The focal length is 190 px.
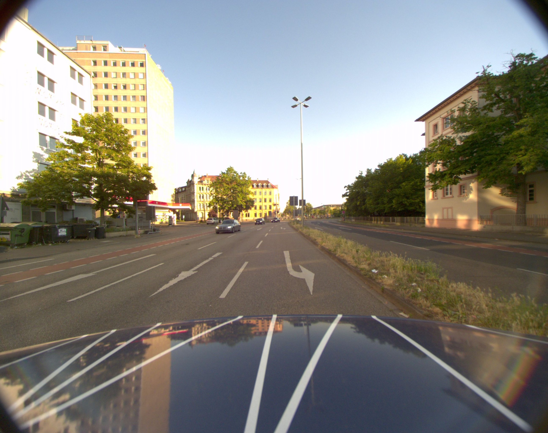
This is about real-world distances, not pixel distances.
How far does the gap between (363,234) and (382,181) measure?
67.7 feet

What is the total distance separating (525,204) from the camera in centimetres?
1621

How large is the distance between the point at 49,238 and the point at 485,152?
3385cm

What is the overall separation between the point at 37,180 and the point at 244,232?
57.3 feet

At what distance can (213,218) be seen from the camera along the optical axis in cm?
4290

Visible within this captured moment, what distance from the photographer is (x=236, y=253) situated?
897 centimetres

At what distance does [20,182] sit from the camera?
52.5 feet

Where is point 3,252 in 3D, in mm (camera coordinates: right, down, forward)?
(-14301, 1766, 10114)

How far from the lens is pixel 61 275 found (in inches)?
249

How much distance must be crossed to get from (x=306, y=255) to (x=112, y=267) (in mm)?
7495

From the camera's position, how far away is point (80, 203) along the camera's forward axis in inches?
777

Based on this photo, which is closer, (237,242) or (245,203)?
(237,242)

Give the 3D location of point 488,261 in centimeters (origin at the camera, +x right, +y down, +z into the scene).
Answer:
(747, 150, 673)

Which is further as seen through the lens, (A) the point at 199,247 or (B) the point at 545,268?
(A) the point at 199,247

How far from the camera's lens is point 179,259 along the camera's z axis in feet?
26.4

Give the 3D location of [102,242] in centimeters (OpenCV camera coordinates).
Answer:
(-1343, 186, 1498)

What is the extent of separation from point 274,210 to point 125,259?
220 ft

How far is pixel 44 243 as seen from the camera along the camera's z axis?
12446 millimetres

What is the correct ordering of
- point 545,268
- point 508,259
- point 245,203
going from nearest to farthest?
point 545,268 < point 508,259 < point 245,203

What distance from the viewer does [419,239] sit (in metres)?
12.7

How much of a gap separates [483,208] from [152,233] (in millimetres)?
32303

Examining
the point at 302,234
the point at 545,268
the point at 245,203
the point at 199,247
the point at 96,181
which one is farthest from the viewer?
the point at 245,203

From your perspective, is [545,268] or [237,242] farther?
[237,242]
